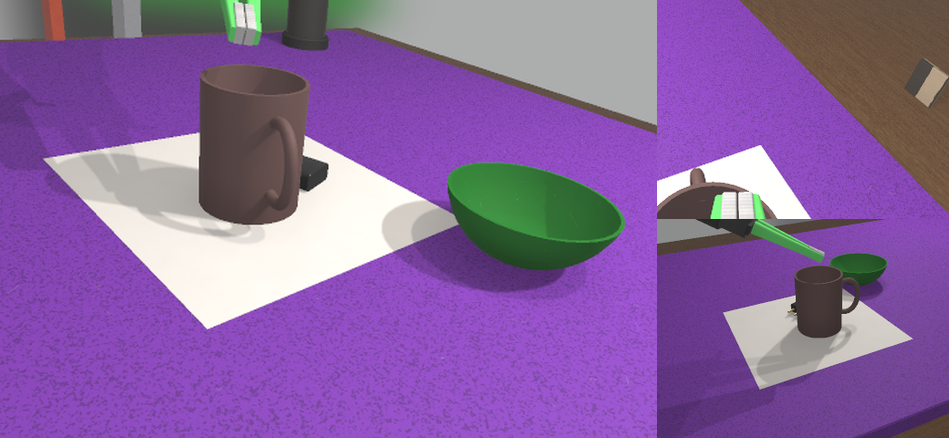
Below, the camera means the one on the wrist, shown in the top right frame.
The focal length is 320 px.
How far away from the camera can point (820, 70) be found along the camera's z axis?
2124 millimetres

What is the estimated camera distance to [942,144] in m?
1.849

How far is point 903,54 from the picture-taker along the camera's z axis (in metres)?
2.461

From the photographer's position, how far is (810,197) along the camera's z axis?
1.128ft

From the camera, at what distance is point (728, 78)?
1.489 ft

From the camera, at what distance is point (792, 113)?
0.429 m

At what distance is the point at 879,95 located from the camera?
2.054 meters

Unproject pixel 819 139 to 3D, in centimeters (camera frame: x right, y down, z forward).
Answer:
(1.8, 3.7, 40.6)

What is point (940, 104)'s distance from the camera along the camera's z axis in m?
2.107

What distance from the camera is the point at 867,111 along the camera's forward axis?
1920mm

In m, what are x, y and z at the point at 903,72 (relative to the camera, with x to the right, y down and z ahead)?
(0.645, -0.249, 2.294)

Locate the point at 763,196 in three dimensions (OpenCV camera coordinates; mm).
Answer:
(-41, 89, 330)
